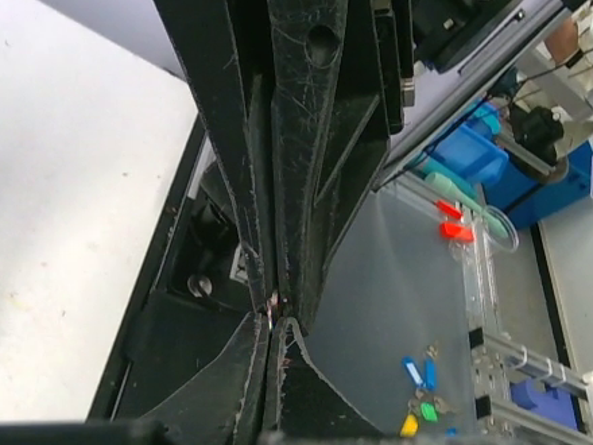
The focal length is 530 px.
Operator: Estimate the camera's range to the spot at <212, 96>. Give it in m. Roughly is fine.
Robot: Close to 0.15 m.
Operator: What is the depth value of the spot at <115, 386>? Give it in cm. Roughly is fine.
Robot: 51 cm.
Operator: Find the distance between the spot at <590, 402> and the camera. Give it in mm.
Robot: Its depth is about 899 mm.
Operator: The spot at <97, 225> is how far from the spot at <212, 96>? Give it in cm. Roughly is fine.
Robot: Roughly 50 cm in a straight line.
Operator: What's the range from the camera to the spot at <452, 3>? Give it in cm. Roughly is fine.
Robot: About 46 cm.
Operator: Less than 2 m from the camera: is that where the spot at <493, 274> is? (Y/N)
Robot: Y
